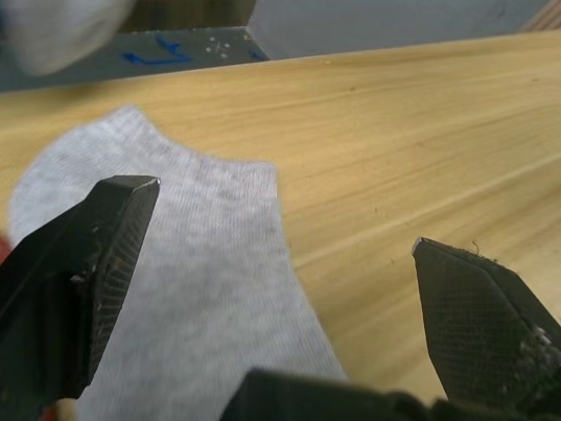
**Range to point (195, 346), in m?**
0.14 meters

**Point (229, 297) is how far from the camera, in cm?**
16 centimeters

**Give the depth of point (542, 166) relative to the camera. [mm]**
250 millimeters

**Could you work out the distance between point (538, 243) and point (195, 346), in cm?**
18 centimeters

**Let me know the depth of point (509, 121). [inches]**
11 inches

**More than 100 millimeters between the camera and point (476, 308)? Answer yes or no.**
no

